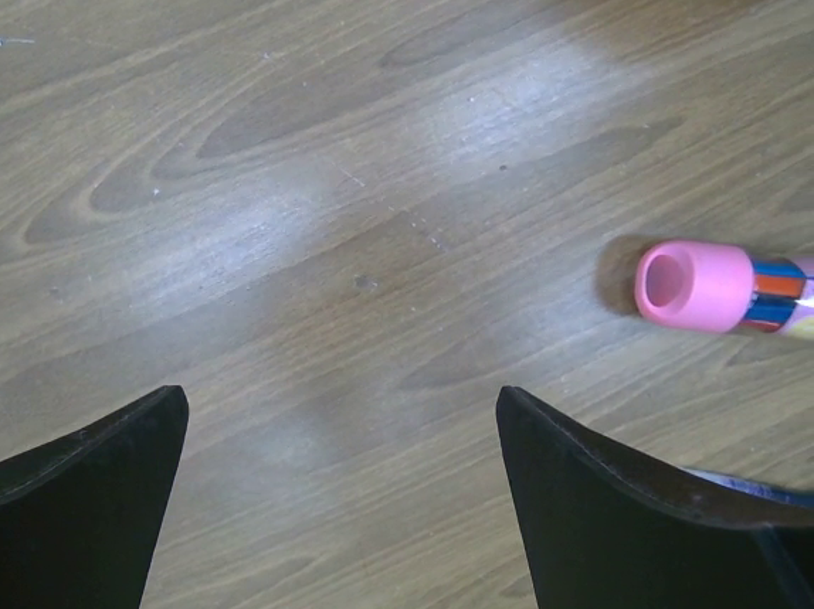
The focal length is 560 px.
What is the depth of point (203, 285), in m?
0.273
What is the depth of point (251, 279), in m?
0.274
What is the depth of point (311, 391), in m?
0.285
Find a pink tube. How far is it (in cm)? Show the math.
Position in the image: (692, 286)
Edges: (722, 332), (731, 246)
Size in pixels = sqrt((731 - 722)^2 + (332 - 246)^2) = 86 px
True size: about 4.0 cm
Distance from the camera = focal length * true size / size in pixels = 560 * 4.0 / 86 = 26.0 cm
